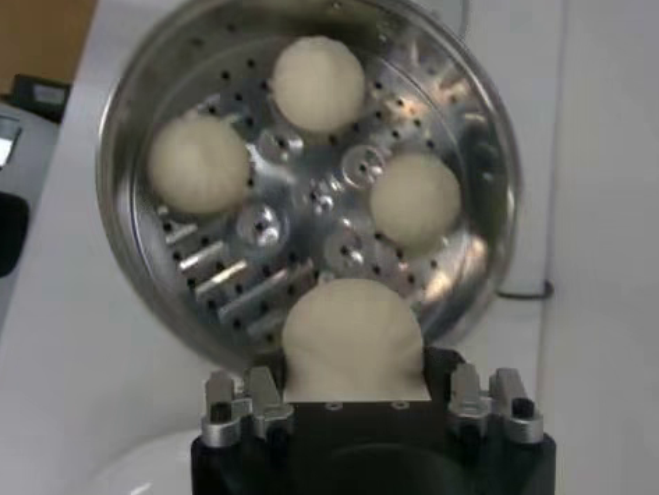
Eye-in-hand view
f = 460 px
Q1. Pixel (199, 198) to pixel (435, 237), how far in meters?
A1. 0.182 m.

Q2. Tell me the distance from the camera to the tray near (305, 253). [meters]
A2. 0.374 m.

